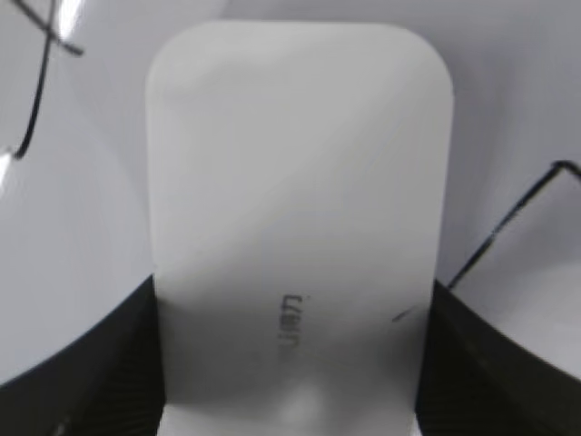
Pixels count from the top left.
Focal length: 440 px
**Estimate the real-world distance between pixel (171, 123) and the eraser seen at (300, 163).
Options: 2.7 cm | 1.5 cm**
2.7 cm

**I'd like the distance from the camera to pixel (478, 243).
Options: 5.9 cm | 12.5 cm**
12.5 cm

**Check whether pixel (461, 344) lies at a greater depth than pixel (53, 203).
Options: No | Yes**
No

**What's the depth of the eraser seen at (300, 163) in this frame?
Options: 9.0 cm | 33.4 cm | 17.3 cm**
9.0 cm

